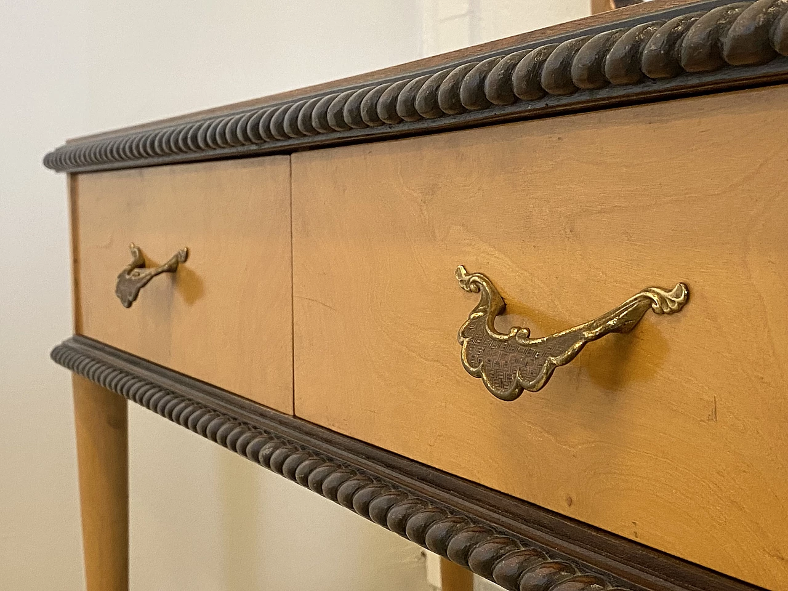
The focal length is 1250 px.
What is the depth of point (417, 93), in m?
0.465
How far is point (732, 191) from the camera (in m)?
0.393
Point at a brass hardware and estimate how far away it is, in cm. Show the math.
Location: (542, 353)
Edge pixels: (462, 353), (686, 303)
Size in pixels = sqrt((686 - 462)**2 + (353 - 303)**2) = 230 px
Physical size ~ 8.0 cm
Distance = focal length * physical size / size in pixels = 1250 * 8.0 / 230 = 43.5 cm
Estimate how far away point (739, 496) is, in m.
0.400
